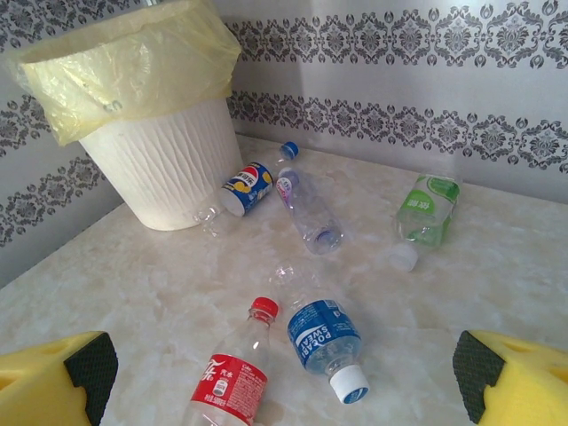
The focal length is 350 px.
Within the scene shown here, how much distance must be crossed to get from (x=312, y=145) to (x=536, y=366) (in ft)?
2.178

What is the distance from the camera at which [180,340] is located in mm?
430

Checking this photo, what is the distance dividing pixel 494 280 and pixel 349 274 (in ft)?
0.545

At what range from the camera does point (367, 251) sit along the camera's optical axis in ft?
1.547

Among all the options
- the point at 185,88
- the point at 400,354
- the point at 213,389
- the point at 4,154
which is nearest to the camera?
the point at 213,389

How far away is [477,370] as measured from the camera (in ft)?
0.274

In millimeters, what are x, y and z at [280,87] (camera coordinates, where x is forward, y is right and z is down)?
(668, -8, -248)

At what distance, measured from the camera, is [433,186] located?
45.2 centimetres

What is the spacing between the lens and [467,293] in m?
0.392

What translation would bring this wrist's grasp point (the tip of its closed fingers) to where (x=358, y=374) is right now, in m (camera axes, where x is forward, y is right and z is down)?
(0.217, 0.066, 0.106)

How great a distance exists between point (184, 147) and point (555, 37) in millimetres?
468

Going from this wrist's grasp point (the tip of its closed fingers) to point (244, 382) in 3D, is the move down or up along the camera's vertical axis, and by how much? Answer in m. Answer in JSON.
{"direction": "down", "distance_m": 0.116}

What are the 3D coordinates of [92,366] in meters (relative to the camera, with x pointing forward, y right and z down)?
(0.084, -0.046, 0.036)

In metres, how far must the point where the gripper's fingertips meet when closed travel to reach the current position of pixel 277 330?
0.333

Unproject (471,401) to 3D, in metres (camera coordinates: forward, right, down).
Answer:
(0.087, 0.047, 0.046)

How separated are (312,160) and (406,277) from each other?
0.321 metres

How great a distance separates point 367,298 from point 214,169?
0.310m

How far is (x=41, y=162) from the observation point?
63.6 cm

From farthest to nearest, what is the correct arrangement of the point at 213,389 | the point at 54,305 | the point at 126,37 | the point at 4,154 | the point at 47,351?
the point at 4,154 > the point at 54,305 > the point at 126,37 > the point at 213,389 > the point at 47,351

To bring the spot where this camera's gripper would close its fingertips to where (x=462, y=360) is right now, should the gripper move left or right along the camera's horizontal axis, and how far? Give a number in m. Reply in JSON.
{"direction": "right", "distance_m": 0.046}

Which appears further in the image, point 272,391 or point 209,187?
point 209,187

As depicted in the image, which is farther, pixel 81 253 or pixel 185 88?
pixel 81 253

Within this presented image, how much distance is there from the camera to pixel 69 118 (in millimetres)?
448

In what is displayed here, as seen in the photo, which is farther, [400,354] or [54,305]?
[54,305]

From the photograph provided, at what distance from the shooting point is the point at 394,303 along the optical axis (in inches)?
15.87

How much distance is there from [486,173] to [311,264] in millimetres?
297

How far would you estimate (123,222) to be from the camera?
0.657m
